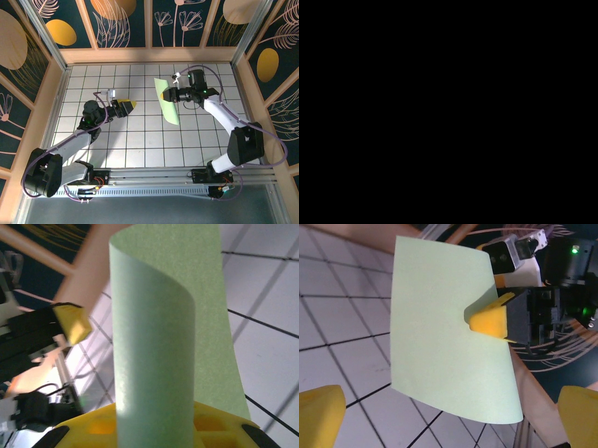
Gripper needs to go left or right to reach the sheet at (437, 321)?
Left.

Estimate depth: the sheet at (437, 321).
23.5 centimeters.

